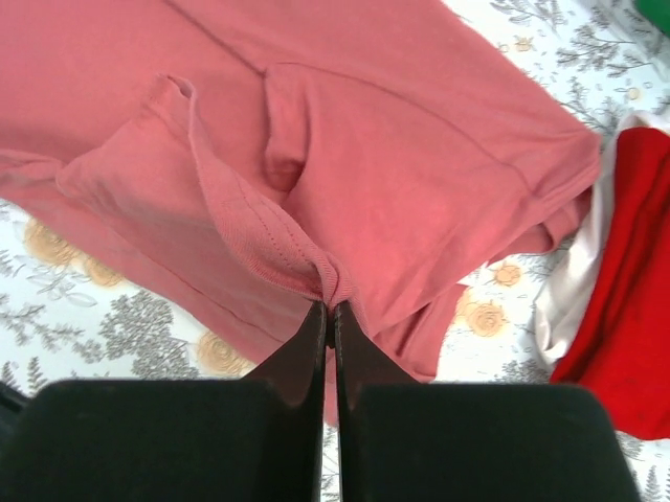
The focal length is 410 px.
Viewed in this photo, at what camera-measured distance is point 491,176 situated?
0.309 meters

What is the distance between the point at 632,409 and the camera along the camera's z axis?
28.6 cm

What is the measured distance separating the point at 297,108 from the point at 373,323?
0.550 feet

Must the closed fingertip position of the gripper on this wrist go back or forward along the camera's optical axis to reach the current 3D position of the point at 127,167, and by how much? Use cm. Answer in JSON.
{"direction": "forward", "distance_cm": 7.4}

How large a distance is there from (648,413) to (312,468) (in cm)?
33.2

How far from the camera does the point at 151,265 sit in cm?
28.3

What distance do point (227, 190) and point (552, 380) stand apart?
274mm

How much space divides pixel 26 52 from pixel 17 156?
7.1cm

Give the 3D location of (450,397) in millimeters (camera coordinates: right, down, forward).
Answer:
(9, 12, 33)

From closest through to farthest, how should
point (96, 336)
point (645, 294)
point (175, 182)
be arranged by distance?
point (175, 182), point (645, 294), point (96, 336)

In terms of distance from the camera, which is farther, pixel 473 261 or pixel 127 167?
pixel 473 261

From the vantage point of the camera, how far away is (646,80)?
0.313 meters

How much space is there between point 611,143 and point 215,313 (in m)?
0.316

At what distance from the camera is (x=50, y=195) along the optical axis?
27.5 centimetres

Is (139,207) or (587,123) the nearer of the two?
(139,207)

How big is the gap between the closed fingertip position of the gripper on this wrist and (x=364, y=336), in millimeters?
43

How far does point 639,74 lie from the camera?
312 mm

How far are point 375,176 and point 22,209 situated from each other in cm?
25.3

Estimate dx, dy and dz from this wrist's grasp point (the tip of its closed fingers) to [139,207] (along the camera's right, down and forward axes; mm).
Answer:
(-109, -46, 81)

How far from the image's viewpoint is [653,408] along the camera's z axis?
0.946ft

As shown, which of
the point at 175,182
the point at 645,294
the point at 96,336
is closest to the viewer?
the point at 175,182

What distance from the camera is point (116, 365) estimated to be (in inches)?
12.06

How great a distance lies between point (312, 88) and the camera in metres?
0.294

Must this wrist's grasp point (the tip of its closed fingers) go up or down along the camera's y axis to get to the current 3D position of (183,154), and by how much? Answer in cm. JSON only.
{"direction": "up", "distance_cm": 7.4}

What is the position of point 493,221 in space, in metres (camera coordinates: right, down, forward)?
(0.117, -0.026, 0.304)

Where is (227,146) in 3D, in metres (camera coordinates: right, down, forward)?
(-0.077, -0.078, 0.294)
